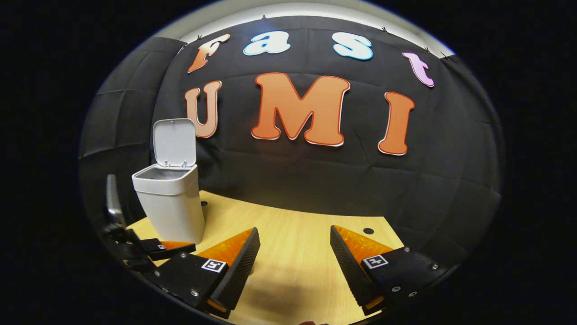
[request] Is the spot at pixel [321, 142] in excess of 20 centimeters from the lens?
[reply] yes
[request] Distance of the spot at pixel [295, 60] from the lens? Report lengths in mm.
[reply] 415 millimeters, roughly.
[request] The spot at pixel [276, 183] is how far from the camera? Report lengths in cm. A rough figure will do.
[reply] Approximately 63 centimeters.
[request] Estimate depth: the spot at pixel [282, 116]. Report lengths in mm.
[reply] Roughly 501 millimeters from the viewpoint.
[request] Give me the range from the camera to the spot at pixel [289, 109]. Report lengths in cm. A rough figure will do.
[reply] Somewhere near 49 centimeters.
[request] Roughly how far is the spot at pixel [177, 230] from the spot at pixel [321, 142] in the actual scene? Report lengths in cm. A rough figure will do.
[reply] Somewhere around 62 centimeters.
